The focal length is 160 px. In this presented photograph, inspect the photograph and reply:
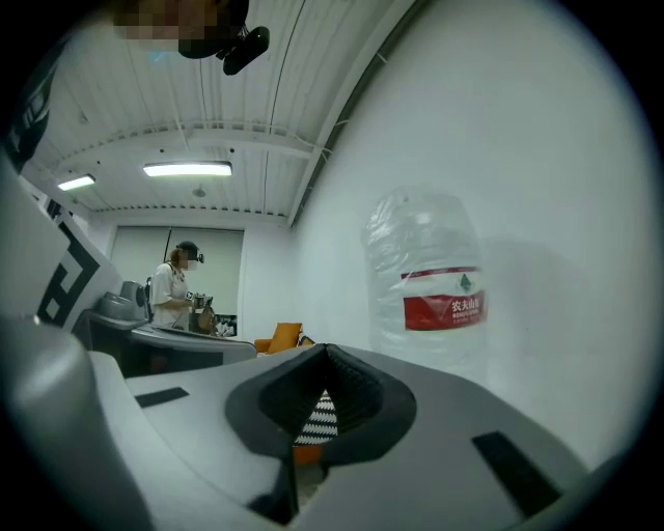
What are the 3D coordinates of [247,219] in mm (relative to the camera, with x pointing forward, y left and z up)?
(2870, 1650, 960)

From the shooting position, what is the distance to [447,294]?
0.697 feet

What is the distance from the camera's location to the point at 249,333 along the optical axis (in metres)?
2.538

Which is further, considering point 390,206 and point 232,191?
point 232,191

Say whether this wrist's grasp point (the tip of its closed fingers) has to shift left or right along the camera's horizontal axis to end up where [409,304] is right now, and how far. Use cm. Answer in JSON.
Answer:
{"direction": "right", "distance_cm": 14.1}

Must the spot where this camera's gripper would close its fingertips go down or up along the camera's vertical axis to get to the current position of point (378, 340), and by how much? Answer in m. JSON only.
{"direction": "down", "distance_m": 0.103}

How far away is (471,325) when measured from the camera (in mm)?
194

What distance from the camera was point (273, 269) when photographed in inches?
113.22

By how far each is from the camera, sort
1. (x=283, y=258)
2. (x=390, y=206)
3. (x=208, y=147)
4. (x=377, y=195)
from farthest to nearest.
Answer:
(x=283, y=258) → (x=208, y=147) → (x=377, y=195) → (x=390, y=206)

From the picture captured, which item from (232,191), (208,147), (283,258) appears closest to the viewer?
(208,147)

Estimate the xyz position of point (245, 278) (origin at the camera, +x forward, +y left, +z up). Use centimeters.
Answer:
(269.0, 155.5, -21.2)

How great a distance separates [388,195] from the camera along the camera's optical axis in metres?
0.306

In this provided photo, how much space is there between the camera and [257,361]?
75mm

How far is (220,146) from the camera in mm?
1244

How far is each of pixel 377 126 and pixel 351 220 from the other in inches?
25.81

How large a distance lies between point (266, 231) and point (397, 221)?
3093mm

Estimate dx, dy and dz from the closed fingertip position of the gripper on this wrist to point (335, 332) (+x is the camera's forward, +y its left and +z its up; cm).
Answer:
(103.9, -5.4, -44.8)

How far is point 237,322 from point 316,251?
2.125m

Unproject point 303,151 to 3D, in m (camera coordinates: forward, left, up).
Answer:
(1.479, 0.285, 1.263)

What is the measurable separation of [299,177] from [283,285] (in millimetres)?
1889

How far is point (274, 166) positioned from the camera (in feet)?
6.038

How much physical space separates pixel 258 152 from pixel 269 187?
2.177 ft

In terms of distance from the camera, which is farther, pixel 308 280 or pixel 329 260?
pixel 308 280

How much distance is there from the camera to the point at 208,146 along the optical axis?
1.318 m

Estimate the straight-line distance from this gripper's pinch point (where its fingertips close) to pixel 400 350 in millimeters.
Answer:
215

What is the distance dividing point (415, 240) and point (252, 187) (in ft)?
8.759

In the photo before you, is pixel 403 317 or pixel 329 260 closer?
pixel 403 317
